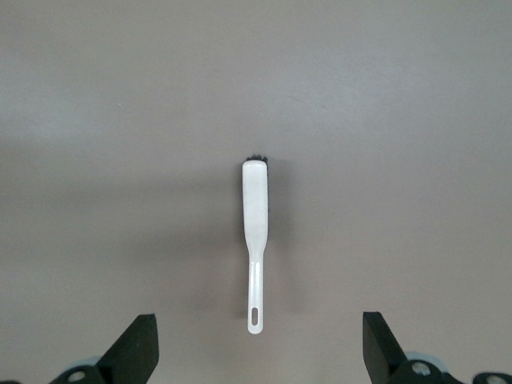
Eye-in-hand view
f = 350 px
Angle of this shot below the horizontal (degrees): 78°
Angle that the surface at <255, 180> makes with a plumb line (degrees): 86°
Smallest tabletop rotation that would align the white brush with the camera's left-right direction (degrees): 90°
